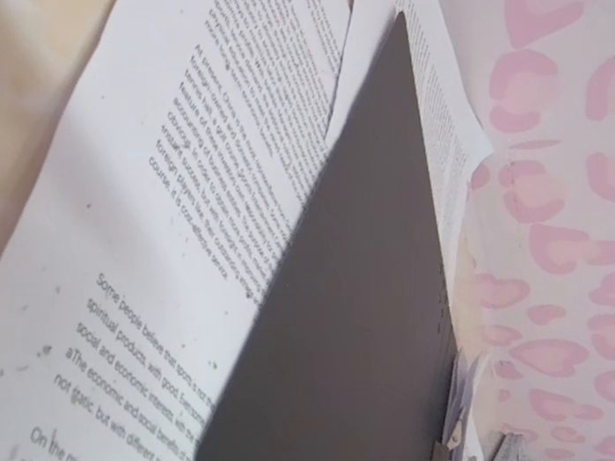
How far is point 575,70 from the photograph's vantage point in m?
0.54

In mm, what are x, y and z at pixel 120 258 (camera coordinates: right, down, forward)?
(-48, 7, 146)

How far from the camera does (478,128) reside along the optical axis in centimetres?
58.5

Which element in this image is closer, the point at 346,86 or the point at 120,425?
the point at 120,425

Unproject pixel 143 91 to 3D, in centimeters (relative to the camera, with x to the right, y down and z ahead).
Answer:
(-4.5, -3.5, 15.8)

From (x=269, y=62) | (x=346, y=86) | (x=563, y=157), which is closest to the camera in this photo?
(x=269, y=62)

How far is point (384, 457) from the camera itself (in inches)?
14.00

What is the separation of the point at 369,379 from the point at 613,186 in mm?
372

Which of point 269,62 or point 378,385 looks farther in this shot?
point 378,385

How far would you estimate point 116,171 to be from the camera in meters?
0.14

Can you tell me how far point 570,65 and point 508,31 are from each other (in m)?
0.06

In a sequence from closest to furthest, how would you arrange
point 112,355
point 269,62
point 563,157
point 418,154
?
point 112,355, point 269,62, point 418,154, point 563,157

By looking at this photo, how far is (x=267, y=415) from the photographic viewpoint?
0.22m

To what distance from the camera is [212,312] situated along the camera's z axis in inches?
7.40

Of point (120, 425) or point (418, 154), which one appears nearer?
point (120, 425)

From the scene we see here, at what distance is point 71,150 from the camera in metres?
0.13

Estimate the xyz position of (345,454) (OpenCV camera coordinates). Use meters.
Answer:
(0.015, 0.101, 0.295)

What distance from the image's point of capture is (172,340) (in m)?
0.17

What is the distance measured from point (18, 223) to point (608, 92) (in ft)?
1.73

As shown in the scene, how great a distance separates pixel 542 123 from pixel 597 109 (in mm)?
37

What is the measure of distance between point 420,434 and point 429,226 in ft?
0.44

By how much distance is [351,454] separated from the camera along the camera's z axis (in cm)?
30.5

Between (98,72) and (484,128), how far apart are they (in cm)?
49.0
